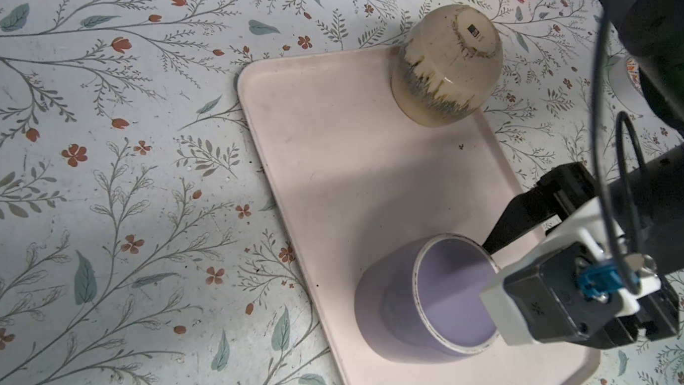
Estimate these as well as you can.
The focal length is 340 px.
Q: Before the grasp: does the beige cup fit within a 17 cm grip aperture? True or false?
A: true
